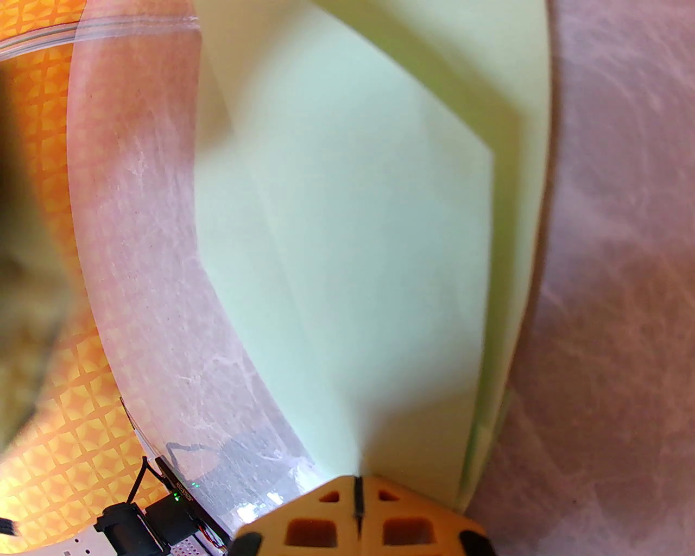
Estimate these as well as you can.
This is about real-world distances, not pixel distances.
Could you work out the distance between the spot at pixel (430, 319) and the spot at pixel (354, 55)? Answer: 0.05 meters.
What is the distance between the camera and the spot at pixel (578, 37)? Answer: 0.03 meters.
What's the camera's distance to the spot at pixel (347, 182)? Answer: 0.06 meters.
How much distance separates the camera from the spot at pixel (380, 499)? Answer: 0.08 meters.
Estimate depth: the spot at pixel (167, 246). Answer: 0.13 meters.
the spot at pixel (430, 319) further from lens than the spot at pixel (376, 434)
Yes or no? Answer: No.
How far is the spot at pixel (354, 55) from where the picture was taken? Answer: 0.05 meters.
